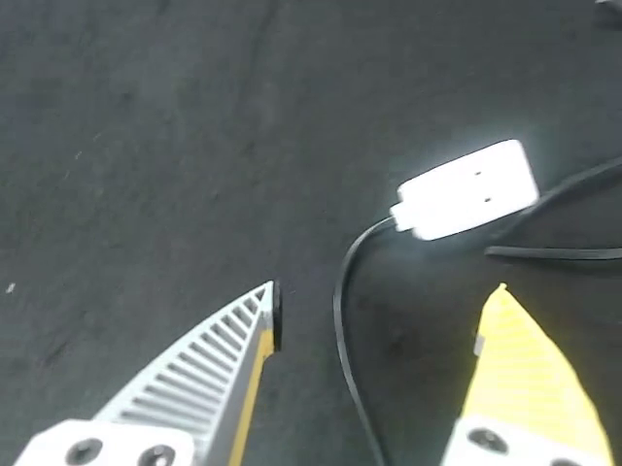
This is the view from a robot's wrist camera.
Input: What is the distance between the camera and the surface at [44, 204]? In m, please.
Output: 0.195 m
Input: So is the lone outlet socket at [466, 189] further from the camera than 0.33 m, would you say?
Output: no
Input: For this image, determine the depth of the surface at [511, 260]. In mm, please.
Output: 199 mm
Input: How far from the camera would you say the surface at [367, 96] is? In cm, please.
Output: 21.3 cm
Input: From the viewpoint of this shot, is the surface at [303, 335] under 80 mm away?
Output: no
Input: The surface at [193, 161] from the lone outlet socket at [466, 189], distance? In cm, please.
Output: 12.0 cm
